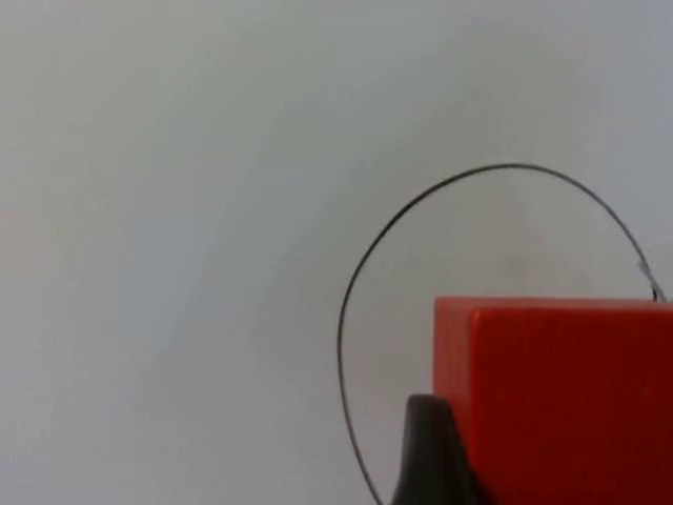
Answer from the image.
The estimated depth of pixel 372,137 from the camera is 17.2 cm.
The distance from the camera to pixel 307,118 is 17.4 cm.
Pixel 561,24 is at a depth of 16.9 cm.
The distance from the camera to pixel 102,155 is 17.8 cm.
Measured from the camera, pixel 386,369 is 16.9 cm away.
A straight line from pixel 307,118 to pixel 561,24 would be 7.1 cm long.
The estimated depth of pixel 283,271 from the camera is 17.3 cm.
